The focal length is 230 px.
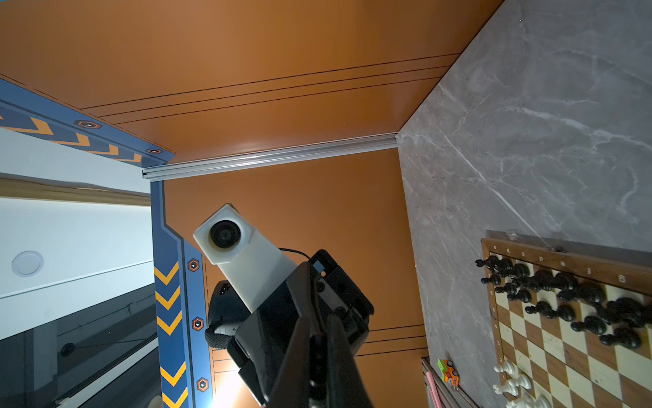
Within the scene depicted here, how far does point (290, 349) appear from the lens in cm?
7.4

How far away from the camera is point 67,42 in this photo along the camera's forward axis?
31.1 centimetres

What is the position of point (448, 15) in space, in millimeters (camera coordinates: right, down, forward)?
(197, -258, 345)

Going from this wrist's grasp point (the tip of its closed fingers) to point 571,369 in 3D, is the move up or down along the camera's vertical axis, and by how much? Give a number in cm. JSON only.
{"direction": "down", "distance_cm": 13.0}

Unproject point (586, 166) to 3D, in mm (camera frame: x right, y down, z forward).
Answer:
(275, -30, 233)

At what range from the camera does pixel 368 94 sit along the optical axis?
1.778 feet

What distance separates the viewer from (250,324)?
148 millimetres

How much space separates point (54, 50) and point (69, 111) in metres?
0.189

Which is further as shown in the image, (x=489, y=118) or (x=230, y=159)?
(x=230, y=159)

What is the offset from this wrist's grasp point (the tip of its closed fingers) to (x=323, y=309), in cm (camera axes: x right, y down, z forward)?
(0.5, 2.2, 6.3)

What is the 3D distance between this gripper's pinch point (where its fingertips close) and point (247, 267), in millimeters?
100

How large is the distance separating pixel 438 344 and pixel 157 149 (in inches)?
38.86

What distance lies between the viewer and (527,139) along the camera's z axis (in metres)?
0.295

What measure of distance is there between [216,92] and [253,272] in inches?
16.16

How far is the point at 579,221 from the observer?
24.6 cm

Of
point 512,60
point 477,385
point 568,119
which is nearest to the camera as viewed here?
point 568,119

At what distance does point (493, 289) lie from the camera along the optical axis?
0.370 metres

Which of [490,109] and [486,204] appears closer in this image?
[490,109]

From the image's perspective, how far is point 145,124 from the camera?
0.552 meters

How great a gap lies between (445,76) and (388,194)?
0.434 metres

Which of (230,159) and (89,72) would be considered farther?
(230,159)

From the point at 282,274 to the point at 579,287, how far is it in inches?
11.86

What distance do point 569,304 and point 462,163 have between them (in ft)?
0.834

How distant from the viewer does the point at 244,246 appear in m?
0.172

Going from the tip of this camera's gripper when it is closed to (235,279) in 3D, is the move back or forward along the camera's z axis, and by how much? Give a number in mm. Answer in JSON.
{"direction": "forward", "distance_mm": 82}

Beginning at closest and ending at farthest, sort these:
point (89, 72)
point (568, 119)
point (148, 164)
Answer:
point (568, 119) → point (89, 72) → point (148, 164)

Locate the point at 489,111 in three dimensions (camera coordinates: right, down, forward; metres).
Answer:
(0.268, -0.126, 0.355)
